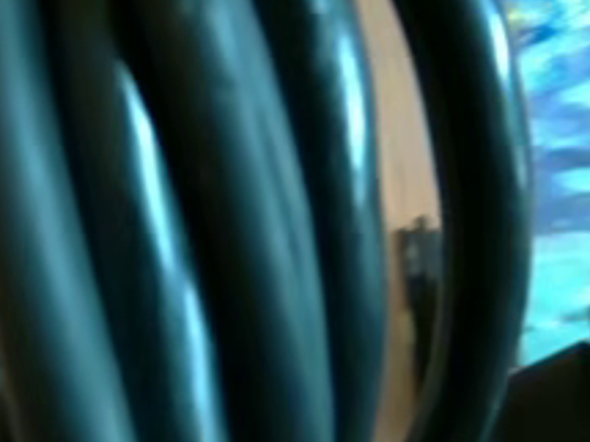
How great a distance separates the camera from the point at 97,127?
5.3 centimetres

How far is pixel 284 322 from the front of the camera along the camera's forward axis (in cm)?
5.6

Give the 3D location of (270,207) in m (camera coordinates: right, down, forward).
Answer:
(-0.002, -0.001, 0.056)

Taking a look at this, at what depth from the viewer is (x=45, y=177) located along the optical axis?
0.052 meters

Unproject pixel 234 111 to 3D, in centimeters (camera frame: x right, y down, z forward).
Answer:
(-0.4, -0.6, 5.4)

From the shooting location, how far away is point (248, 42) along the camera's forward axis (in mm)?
55

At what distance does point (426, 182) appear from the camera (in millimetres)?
631

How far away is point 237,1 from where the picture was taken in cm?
5.4

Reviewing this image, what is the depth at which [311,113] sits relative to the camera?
5.8 cm

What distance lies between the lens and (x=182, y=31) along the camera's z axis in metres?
0.053

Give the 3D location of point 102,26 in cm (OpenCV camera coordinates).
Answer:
(-1.2, -1.2, 5.3)

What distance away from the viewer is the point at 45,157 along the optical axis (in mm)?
52
